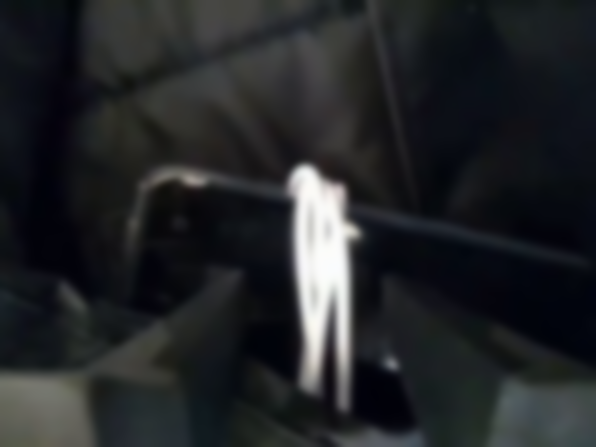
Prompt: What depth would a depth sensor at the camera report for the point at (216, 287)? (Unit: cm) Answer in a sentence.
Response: From where the picture was taken, the point at (216, 287) is about 9.1 centimeters away.

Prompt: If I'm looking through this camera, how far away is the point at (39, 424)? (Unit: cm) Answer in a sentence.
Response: The point at (39, 424) sits 3.3 centimeters from the camera.

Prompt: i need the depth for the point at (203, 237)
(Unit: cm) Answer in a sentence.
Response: From the viewpoint of this photo, the point at (203, 237) is 10.8 centimeters away.

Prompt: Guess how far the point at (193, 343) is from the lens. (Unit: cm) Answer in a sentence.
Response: The camera is separated from the point at (193, 343) by 6.5 centimeters.

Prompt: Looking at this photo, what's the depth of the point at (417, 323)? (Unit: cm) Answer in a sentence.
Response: Seen from the camera, the point at (417, 323) lies at a depth of 8.6 centimeters.

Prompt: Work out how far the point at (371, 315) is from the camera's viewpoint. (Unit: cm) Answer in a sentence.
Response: From the lens, the point at (371, 315) is about 10.6 centimeters away.

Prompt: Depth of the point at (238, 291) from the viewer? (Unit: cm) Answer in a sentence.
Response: The point at (238, 291) lies at roughly 9.2 centimeters from the camera.

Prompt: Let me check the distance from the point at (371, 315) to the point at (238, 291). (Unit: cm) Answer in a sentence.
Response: The estimated distance from the point at (238, 291) to the point at (371, 315) is 3.6 centimeters.

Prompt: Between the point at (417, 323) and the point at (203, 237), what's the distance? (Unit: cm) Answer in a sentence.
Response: The Euclidean distance from the point at (417, 323) to the point at (203, 237) measures 5.8 centimeters.

